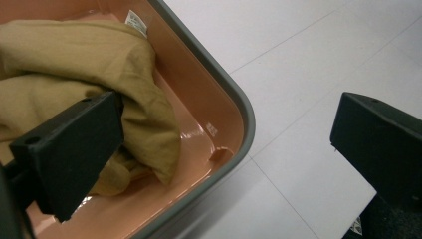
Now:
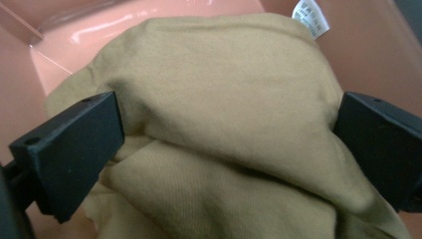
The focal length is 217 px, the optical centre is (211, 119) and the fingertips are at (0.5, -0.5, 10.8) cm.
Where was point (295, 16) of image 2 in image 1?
[127, 23]
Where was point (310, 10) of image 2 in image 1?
[136, 19]
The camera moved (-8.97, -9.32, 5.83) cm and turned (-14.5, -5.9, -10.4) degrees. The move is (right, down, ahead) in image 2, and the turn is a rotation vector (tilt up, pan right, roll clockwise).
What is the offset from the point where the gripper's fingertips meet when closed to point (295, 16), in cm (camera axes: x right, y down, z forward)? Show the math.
Match in image 1: (127, 23)
Lens distortion: small
With the camera's turn undone = (127, 23) rotated by (14.5, 5.9, 10.4) degrees = (166, -62)
Disparity in x = 166 − 295 = -129 px
Pixels from centre = 166 − 211 = -45 px
Depth = (focal length × move right − pixels from centre × move ahead) ÷ disparity = (217 × (-8.97) − (-45) × 5.83) ÷ (-129) = (-1946.49 − (-262.35)) ÷ (-129) = -1684.14 ÷ (-129) = 13.1 cm
Right of the camera = (x − centre x) × depth ÷ focal length = (295 − 211) × 13.1 ÷ 217 = 5.1 cm
Down from the camera = (y − centre y) × depth ÷ focal length = (16 − 119) × 13.1 ÷ 217 = -6.2 cm
Offset = (right, down, depth) − fingertips = (5.1, -6.2, 13.1) − (0.5, -0.5, 10.8) = (4.6, -5.7, 2.3) cm
Between the fingers? no
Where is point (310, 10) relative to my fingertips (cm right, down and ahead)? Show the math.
Match in image 1: (136, 19)
Lens distortion: small
With the camera's turn undone = (136, 19) rotated by (14.5, 5.9, 10.4) degrees = (177, -66)
Disparity in x = 177 − 310 = -133 px
Pixels from centre = 177 − 211 = -34 px
Depth = (focal length × move right − pixels from centre × move ahead) ÷ disparity = (217 × (-8.97) − (-34) × 5.83) ÷ (-133) = (-1946.49 − (-198.22)) ÷ (-133) = -1748.27 ÷ (-133) = 13.1 cm
Right of the camera = (x − centre x) × depth ÷ focal length = (310 − 211) × 13.1 ÷ 217 = 6.0 cm
Down from the camera = (y − centre y) × depth ÷ focal length = (10 − 119) × 13.1 ÷ 217 = -6.6 cm
Offset = (right, down, depth) − fingertips = (6.0, -6.6, 13.1) − (0.5, -0.5, 10.8) = (5.5, -6.1, 2.3) cm
Between the fingers? no
